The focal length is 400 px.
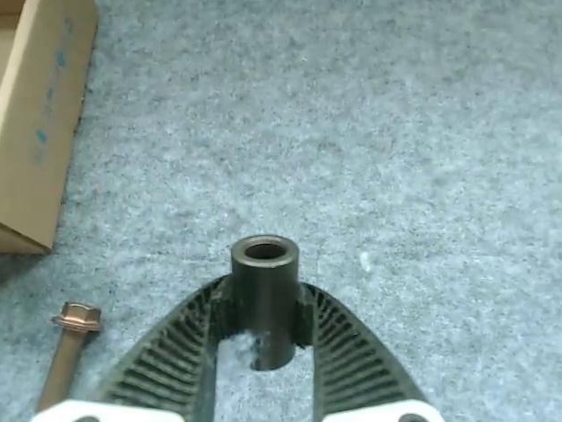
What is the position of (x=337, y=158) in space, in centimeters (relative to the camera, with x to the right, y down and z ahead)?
(2.9, -2.7, 20.9)

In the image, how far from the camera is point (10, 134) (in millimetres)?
164

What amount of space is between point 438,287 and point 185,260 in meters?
0.118

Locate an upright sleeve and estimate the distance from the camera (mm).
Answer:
(265, 263), 108 mm

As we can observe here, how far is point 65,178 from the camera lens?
205 millimetres

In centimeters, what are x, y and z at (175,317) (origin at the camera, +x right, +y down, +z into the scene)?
(-2.7, 2.7, 10.3)

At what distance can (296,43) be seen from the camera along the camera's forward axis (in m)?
0.236

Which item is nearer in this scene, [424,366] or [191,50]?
[424,366]

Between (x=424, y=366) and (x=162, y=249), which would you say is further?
(x=162, y=249)

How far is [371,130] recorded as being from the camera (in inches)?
8.46

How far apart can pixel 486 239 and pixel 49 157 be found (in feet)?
0.688

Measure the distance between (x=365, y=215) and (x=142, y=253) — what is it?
0.357 feet

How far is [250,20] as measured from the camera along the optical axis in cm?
24.4

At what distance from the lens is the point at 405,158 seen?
0.684ft

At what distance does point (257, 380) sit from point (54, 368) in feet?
0.275

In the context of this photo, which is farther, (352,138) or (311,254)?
(352,138)

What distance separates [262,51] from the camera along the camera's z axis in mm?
235

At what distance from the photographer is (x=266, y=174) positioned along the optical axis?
0.208 m
